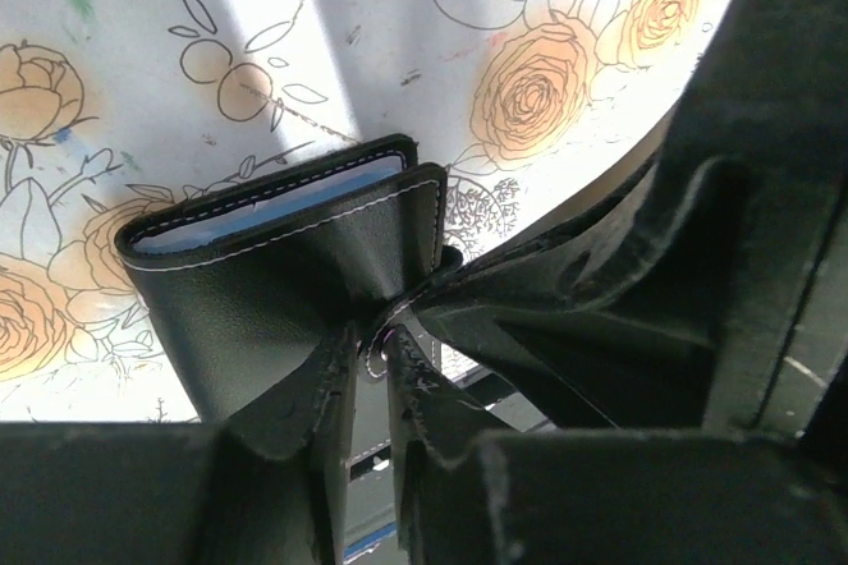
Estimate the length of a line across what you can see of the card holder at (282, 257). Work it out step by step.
Actual size ≈ 7.6 cm
Opposite edges: (156, 329), (444, 194)
Apparent size = √((444 − 156)² + (329 − 194)²) = 318 px
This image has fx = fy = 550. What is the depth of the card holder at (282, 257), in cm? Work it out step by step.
Distance from the camera = focal length × actual size ÷ apparent size = 550 × 7.6 ÷ 318 = 13.1 cm
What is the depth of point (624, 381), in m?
0.104
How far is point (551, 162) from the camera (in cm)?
16.6
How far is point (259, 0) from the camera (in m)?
0.105
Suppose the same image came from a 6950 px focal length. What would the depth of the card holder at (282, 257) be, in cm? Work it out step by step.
Distance from the camera = focal length × actual size ÷ apparent size = 6950 × 7.6 ÷ 318 = 166.1 cm
